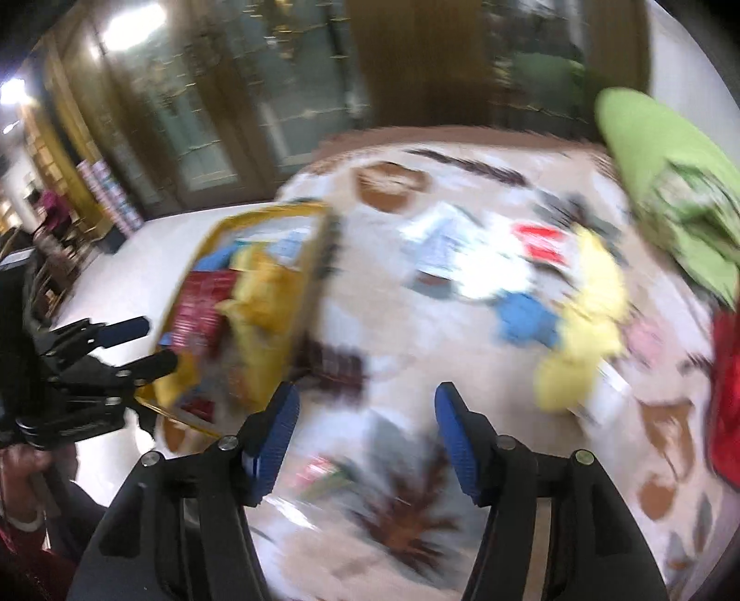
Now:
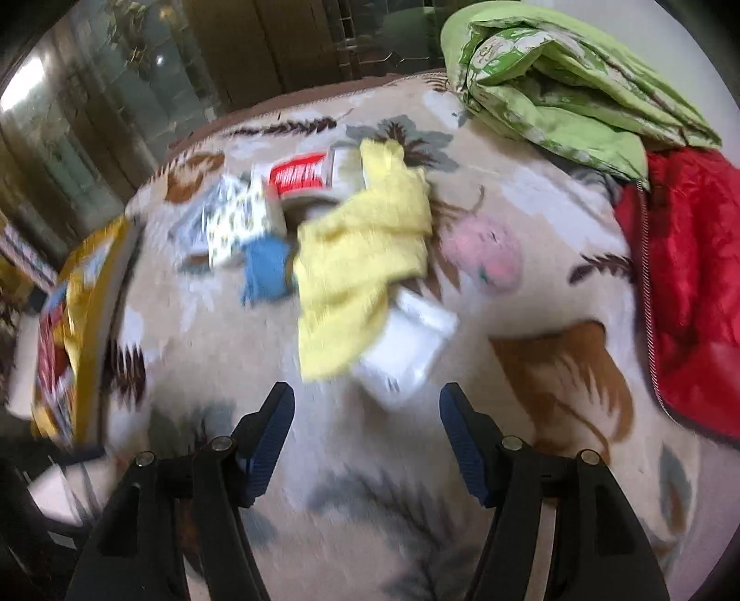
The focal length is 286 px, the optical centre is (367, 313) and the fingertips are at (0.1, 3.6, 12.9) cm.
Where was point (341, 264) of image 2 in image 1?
[590, 338]
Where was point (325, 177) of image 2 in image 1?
[568, 258]
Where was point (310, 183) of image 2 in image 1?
[556, 258]
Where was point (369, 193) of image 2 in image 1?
[604, 289]
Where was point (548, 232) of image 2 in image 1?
[673, 334]
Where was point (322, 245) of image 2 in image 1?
[580, 319]
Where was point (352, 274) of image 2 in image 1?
[593, 347]
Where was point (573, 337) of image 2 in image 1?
[677, 410]
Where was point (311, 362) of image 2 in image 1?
[548, 400]
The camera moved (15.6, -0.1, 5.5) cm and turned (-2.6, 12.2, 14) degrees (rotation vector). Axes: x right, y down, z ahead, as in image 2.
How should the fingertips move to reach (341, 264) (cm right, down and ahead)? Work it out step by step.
In image 1: (590, 338)
Lens distortion: too large to triangulate
Depth by eye ≈ 15.6 cm
Right of the camera = (x - centre x) * depth / focal length = (341 - 367) * 15.6 / 286 = -1.4 cm
Down from the camera = (y - centre y) * depth / focal length = (264 - 313) * 15.6 / 286 = -2.7 cm
From the fingertips = (right, down, depth) - fingertips = (-1.4, -2.7, 15.6) - (0.1, 3.6, 12.9) = (-1.5, -6.3, 2.7) cm
Would the fingertips close on that exact spot? no
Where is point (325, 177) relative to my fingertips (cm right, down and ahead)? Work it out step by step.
In image 1: (568, 258)
Lens distortion: too large to triangulate
Depth by eye ≈ 20.9 cm
Right of the camera ≈ -3.3 cm
Down from the camera ≈ -10.8 cm
From the fingertips = (right, down, depth) - fingertips = (-3.3, -10.8, 20.9) - (0.1, 3.6, 12.9) = (-3.4, -14.4, 8.0) cm
Would the fingertips close on that exact spot? no
